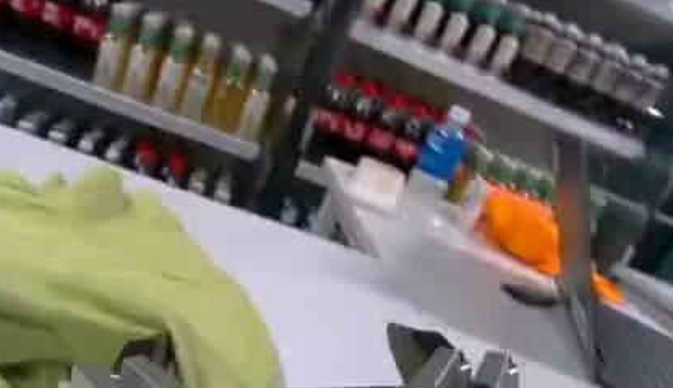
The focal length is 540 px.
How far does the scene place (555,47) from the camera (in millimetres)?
1462

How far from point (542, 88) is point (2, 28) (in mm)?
1363

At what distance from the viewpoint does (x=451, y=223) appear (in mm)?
1106

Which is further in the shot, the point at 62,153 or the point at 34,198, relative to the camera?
the point at 62,153

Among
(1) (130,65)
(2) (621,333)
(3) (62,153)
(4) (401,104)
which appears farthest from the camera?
(4) (401,104)

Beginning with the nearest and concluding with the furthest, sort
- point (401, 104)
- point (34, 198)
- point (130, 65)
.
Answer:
1. point (34, 198)
2. point (130, 65)
3. point (401, 104)

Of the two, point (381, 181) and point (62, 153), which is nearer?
point (62, 153)

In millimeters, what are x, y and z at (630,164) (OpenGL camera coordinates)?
(819, 78, -1622)

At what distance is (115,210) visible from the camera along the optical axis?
44.7 cm

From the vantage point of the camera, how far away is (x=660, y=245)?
266.9cm

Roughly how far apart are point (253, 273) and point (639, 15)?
149.4 cm

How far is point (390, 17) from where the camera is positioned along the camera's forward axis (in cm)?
136.6

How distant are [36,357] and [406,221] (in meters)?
0.732

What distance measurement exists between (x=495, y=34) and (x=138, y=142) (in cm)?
95.7

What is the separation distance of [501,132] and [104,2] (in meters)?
1.214

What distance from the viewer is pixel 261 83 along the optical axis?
4.318 feet

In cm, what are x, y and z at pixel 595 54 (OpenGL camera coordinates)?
(66.0, 35.5, -148.8)

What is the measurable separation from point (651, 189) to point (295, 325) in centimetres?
141.0

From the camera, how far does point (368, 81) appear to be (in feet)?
4.616

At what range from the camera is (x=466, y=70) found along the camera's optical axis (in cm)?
140.1

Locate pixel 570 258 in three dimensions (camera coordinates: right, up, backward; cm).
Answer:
(31.5, -9.0, -76.9)

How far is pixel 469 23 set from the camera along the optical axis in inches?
55.39

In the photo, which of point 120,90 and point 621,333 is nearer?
point 621,333
